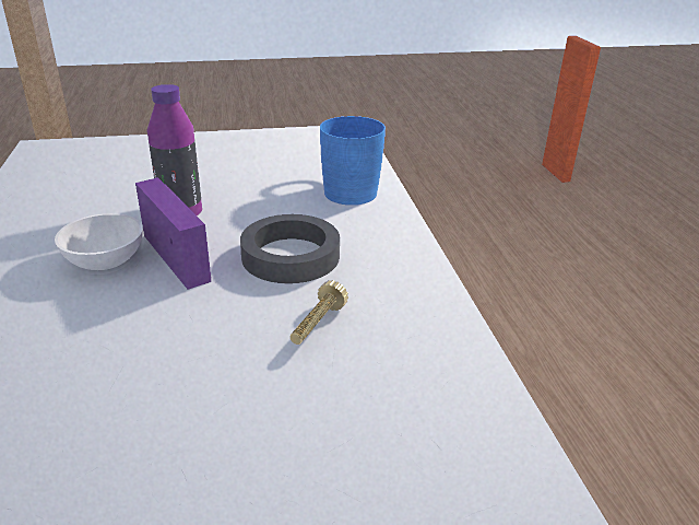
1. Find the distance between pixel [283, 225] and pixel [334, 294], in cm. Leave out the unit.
15
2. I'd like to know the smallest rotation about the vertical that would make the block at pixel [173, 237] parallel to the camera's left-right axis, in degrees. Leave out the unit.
55
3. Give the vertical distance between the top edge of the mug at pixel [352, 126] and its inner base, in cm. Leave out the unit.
8
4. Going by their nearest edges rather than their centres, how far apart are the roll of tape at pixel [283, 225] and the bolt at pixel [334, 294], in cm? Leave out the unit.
4
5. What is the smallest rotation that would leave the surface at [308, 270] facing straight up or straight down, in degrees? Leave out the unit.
90
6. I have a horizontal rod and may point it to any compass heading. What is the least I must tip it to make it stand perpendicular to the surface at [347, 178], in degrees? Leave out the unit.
5
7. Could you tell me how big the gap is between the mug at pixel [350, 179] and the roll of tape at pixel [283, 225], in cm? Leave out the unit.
8
